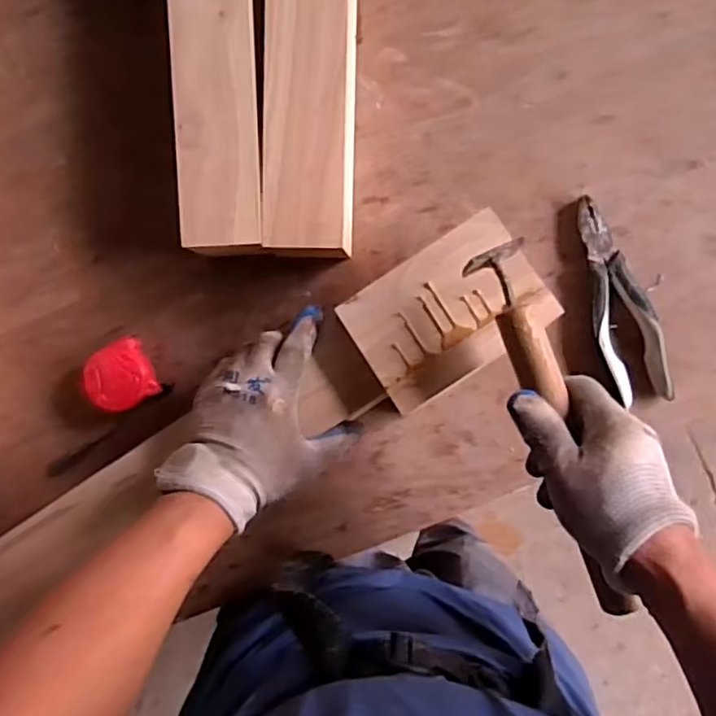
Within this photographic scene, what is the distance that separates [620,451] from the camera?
0.40 m

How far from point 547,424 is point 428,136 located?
1.062 ft

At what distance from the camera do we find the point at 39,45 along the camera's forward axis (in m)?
0.63

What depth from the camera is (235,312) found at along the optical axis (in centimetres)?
62.6

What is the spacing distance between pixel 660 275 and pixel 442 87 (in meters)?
0.28

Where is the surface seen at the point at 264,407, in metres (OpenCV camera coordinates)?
(-0.074, 0.039, 0.498)

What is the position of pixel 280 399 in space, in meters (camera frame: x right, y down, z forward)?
(-0.062, 0.033, 0.500)

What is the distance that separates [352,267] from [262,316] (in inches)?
4.02

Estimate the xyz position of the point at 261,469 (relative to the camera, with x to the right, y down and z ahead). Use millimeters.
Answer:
(-77, 89, 503)

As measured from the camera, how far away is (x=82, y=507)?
58.5cm

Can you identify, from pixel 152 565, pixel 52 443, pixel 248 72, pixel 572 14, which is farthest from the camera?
pixel 52 443

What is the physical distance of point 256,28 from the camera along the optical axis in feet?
1.76

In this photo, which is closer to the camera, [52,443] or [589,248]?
[589,248]

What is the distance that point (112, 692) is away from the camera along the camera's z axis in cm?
35.9

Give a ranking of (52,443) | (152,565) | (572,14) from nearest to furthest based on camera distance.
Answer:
(152,565) < (572,14) < (52,443)

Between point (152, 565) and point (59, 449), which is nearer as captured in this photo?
point (152, 565)

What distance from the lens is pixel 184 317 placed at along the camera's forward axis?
62.7 centimetres

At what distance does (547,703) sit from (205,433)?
1.022 ft

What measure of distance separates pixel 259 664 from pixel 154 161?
0.48 meters

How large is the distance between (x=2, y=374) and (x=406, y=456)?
0.43 metres

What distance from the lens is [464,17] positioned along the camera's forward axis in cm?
60.1

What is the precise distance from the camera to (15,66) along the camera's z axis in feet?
2.09
